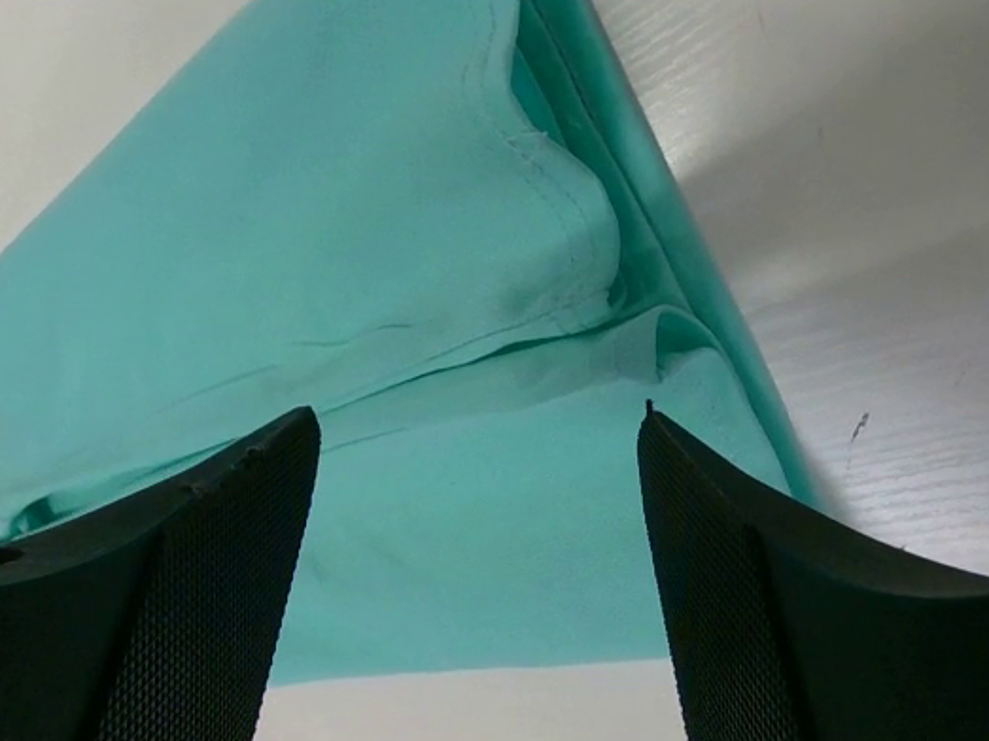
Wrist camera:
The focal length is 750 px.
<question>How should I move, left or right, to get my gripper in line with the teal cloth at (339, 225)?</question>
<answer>left</answer>
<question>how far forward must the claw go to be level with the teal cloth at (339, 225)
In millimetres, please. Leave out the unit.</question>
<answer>81</answer>
